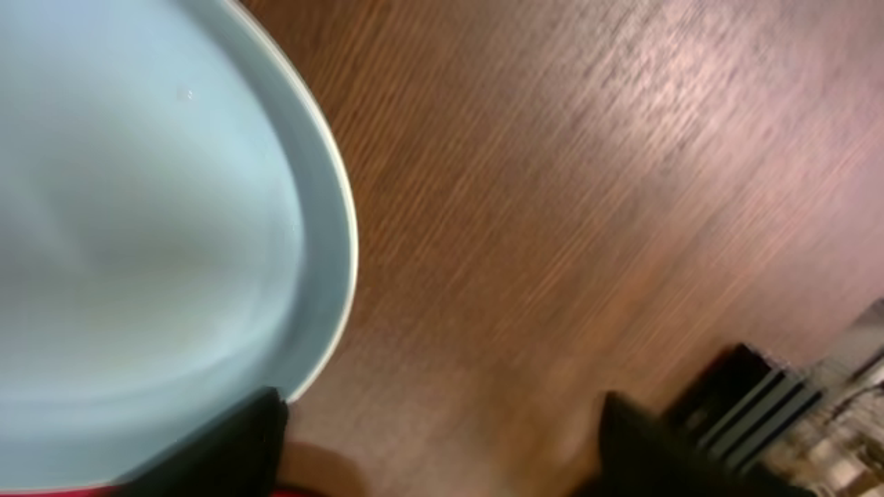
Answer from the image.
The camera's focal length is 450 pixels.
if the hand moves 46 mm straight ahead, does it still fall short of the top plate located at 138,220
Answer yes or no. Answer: Yes.
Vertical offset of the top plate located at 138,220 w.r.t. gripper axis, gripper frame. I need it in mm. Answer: 18 mm up.
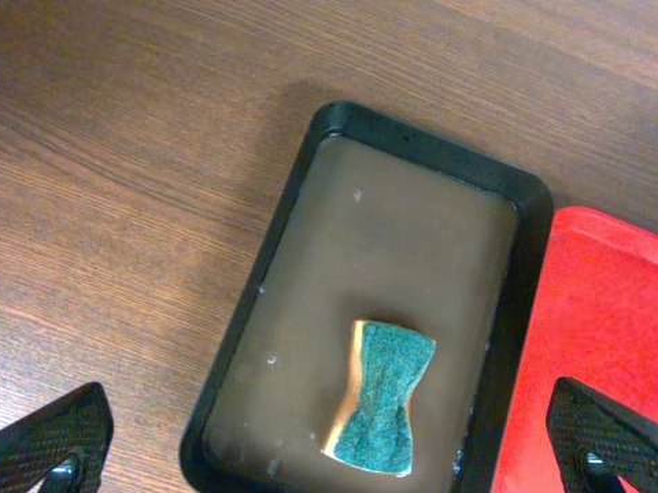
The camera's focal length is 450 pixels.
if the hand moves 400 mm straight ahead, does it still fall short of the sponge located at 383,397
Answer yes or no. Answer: No.
